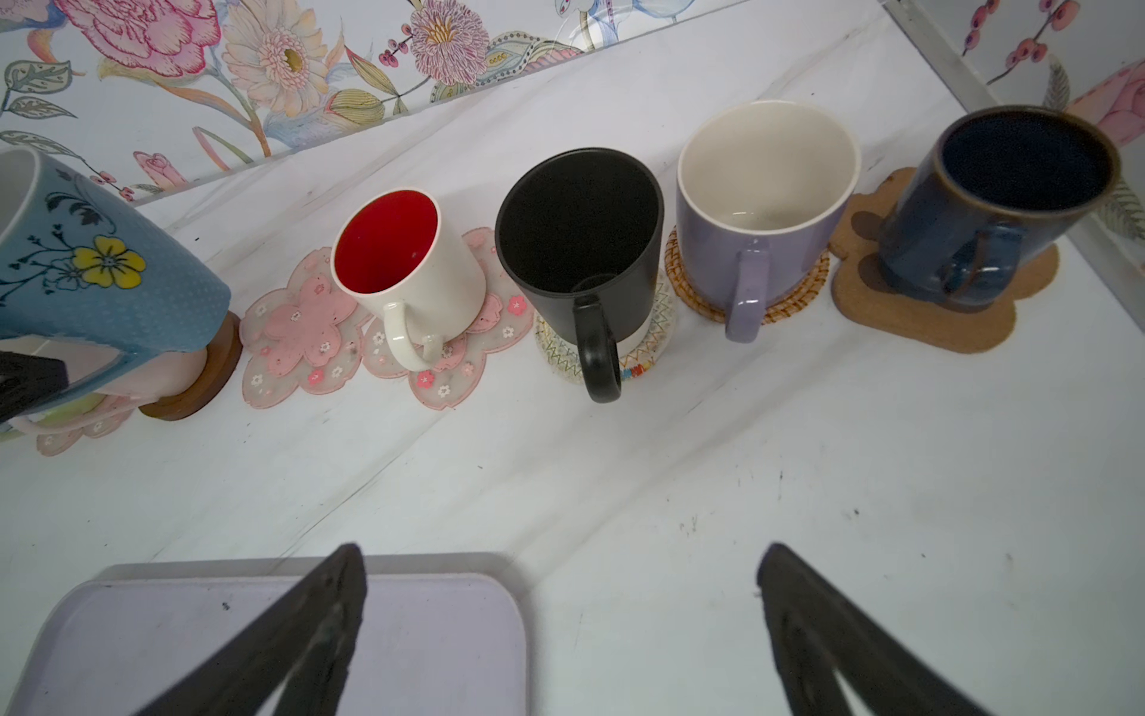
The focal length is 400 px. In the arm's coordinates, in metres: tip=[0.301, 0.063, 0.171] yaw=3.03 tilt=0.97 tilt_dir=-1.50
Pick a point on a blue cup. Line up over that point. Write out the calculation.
Blue cup: at (93, 266)
Where the gripper would land: (623, 561)
Error right in the picture ≈ -0.234 m
Error up in the picture ≈ 0.124 m
Picture right, in the arm's axes = (cos(yaw), sin(yaw)) = (cos(3.03), sin(3.03)) = (-0.994, 0.111)
Picture up, in the arm's axes = (-sin(yaw), cos(yaw)) = (-0.111, -0.994)
Move = error right × picture right + error up × picture up = -0.234 × (-0.994, 0.111) + 0.124 × (-0.111, -0.994) = (0.219, -0.149) m
New position = tip + move = (0.301, 0.063) + (0.219, -0.149) = (0.520, -0.086) m
Distance to move = √(0.219² + (-0.149)²) = 0.265 m
Already lined up (within 0.02 m)? 0.265 ≥ 0.02, so no
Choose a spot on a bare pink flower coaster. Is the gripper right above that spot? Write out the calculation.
Bare pink flower coaster: at (297, 335)
Where the gripper would land: (623, 561)
Error right in the picture ≈ -0.285 m
Error up in the picture ≈ 0.176 m
Picture right, in the arm's axes = (cos(yaw), sin(yaw)) = (cos(3.03), sin(3.03)) = (-0.994, 0.111)
Picture up, in the arm's axes = (-sin(yaw), cos(yaw)) = (-0.111, -0.994)
Move = error right × picture right + error up × picture up = -0.285 × (-0.994, 0.111) + 0.176 × (-0.111, -0.994) = (0.264, -0.207) m
New position = tip + move = (0.301, 0.063) + (0.264, -0.207) = (0.565, -0.144) m
Distance to move = √(0.264² + (-0.207)²) = 0.335 m
Lined up (within 0.02 m)? 0.335 ≥ 0.02, so no
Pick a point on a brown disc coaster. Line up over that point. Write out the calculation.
Brown disc coaster: at (219, 366)
Where the gripper would land: (623, 561)
Error right in the picture ≈ -0.356 m
Error up in the picture ≈ 0.152 m
Picture right, in the arm's axes = (cos(yaw), sin(yaw)) = (cos(3.03), sin(3.03)) = (-0.994, 0.111)
Picture up, in the arm's axes = (-sin(yaw), cos(yaw)) = (-0.111, -0.994)
Move = error right × picture right + error up × picture up = -0.356 × (-0.994, 0.111) + 0.152 × (-0.111, -0.994) = (0.337, -0.191) m
New position = tip + move = (0.301, 0.063) + (0.337, -0.191) = (0.638, -0.128) m
Distance to move = √(0.337² + (-0.191)²) = 0.387 m
Already lined up (within 0.02 m)? 0.387 ≥ 0.02, so no
